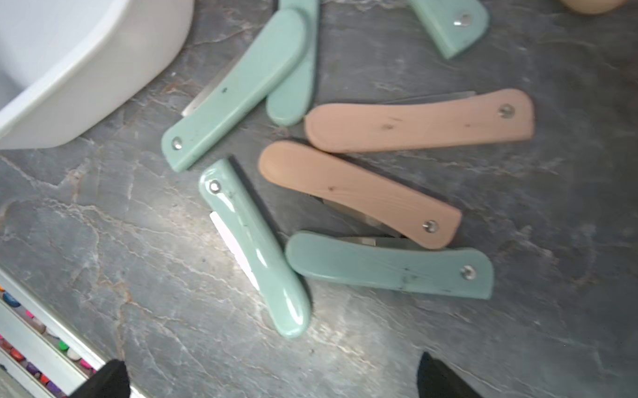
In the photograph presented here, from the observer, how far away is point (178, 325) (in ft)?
0.58

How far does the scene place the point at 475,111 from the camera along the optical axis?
153 mm

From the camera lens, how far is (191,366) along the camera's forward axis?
0.584ft

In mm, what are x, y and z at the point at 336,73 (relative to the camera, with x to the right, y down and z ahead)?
(8, -59, 162)

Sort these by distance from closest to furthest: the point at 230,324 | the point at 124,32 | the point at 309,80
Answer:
the point at 124,32 → the point at 309,80 → the point at 230,324

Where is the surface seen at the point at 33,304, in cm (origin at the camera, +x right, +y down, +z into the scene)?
(-18.9, 6.6, 18.0)

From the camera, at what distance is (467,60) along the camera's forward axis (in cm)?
15.9

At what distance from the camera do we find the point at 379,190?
0.16 metres

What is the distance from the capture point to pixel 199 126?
158 millimetres

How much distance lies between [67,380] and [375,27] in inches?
10.70

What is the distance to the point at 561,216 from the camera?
0.16 metres

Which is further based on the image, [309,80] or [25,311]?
[25,311]

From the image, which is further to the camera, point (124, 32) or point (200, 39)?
point (200, 39)

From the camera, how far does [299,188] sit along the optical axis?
160mm

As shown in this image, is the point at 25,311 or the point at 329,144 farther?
the point at 25,311

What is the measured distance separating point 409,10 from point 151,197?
162 mm

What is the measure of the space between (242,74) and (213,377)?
0.16 meters

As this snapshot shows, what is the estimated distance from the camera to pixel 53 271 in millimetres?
178

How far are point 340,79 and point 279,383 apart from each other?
0.518ft

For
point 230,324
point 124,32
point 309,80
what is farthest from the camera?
point 230,324

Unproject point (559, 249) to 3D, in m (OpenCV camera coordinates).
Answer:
(0.108, 0.022, 0.164)

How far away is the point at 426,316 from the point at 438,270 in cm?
2.6

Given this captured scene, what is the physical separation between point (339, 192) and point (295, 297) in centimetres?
5.6
